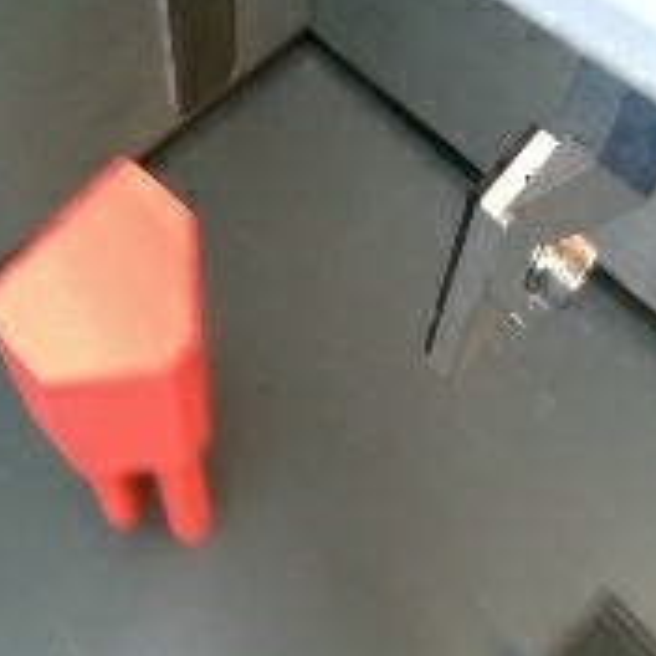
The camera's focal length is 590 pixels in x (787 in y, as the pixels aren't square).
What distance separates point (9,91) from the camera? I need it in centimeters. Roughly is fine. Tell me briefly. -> Point (9,91) is at a depth of 26 centimeters.
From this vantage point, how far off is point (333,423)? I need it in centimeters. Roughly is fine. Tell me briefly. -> The range from the camera to point (333,423) is 25 centimeters.
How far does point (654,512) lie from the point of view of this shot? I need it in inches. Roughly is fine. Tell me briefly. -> The distance from the camera to point (654,512) is 10 inches.
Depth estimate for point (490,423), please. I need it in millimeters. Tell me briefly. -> Along the camera's viewing axis, point (490,423) is 255 millimeters out.
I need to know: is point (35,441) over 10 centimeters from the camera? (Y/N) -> Y
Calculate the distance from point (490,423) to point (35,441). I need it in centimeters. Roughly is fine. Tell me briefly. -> Between point (490,423) and point (35,441), the distance is 19 centimeters.
